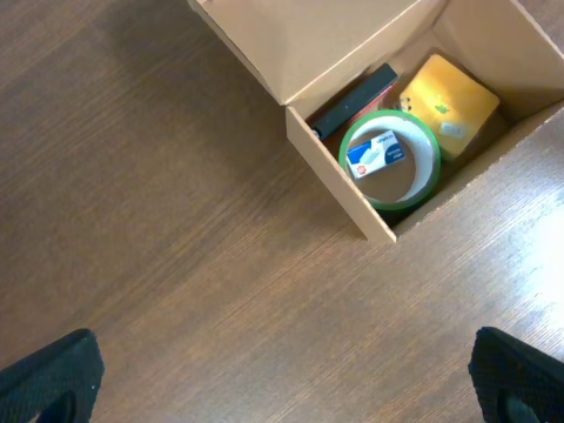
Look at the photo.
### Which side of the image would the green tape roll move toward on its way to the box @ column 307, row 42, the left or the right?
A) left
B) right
A)

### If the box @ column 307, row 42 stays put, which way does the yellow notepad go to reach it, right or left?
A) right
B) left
B)

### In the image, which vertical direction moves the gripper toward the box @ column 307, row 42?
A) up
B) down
A)

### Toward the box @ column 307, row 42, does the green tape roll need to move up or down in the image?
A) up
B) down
A)

